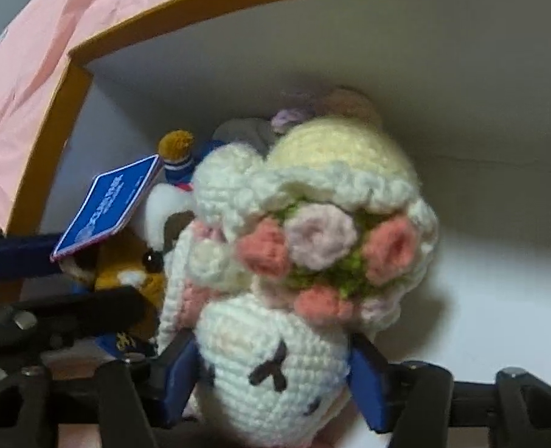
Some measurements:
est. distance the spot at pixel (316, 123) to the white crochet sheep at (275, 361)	7.1cm.
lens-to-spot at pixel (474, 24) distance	9.2cm.
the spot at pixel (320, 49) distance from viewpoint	12.5cm.
